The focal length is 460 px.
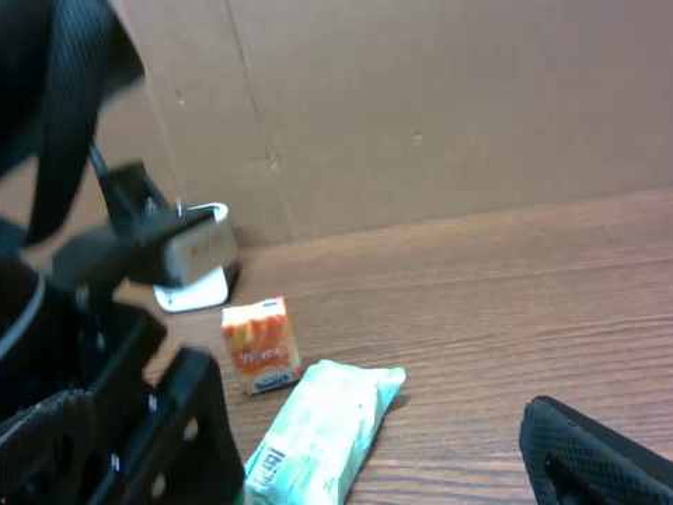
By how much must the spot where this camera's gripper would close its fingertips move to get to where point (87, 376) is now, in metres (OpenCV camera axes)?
(-0.076, 0.007, 0.051)

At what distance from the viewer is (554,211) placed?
0.573 m

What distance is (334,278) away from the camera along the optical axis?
0.535 meters

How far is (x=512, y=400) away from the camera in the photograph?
1.065 feet

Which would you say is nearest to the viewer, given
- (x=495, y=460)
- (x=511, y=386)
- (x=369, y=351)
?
(x=495, y=460)

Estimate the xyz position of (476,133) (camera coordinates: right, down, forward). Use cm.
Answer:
(17.0, -14.5, 56.7)

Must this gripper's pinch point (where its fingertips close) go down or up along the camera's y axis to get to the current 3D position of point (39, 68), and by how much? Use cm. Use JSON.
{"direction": "up", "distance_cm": 8.2}

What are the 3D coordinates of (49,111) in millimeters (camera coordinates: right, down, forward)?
(-76, -38, 115)

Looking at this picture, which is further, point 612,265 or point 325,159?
point 325,159

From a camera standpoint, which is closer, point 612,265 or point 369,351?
point 369,351

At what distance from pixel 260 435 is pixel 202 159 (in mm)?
410

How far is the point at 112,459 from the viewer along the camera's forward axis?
5.50 inches

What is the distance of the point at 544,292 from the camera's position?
16.90 inches

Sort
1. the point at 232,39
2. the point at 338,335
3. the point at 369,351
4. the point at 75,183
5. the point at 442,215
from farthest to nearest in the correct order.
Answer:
the point at 442,215
the point at 232,39
the point at 338,335
the point at 369,351
the point at 75,183

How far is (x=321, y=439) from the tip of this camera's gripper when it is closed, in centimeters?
22.0

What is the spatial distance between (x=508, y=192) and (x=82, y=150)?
557 millimetres

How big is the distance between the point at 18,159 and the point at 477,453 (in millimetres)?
290

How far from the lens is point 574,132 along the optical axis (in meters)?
0.554

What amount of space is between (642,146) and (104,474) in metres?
0.630

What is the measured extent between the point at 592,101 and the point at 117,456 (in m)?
0.588

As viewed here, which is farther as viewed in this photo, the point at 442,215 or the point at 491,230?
the point at 442,215

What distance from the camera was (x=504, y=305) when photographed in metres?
0.424

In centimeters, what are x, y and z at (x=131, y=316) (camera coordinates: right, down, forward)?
(-7.3, 2.3, 15.6)

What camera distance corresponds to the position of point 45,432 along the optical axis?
0.252 feet

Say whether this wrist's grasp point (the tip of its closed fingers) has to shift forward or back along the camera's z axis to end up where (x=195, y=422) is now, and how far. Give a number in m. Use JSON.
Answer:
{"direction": "forward", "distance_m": 0.075}

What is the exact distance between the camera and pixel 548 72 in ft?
1.733

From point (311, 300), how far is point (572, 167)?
14.15 inches
